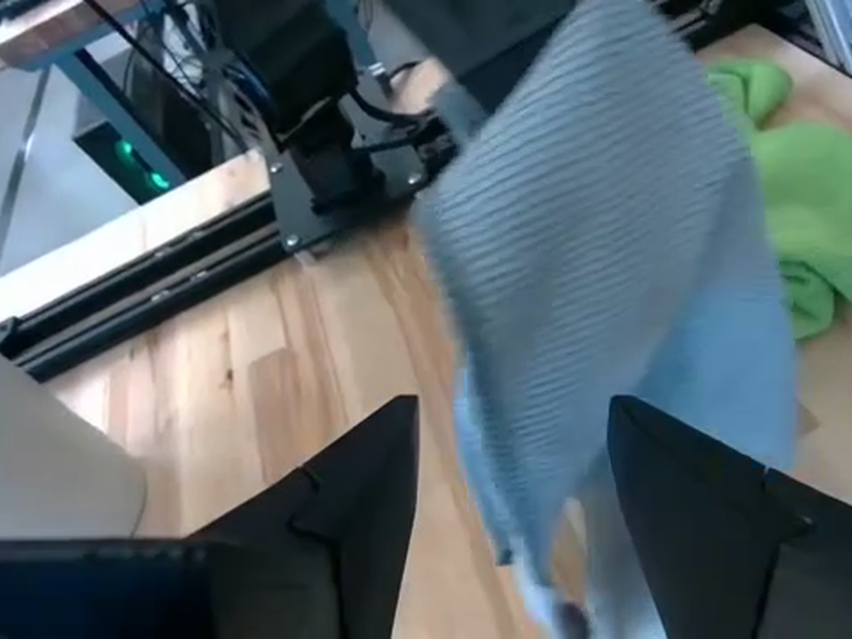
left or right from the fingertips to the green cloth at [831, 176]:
Right
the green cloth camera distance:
32.7 centimetres
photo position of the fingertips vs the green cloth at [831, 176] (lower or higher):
Lower
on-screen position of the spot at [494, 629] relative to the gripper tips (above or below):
Below
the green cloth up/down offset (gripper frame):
2.4 centimetres up
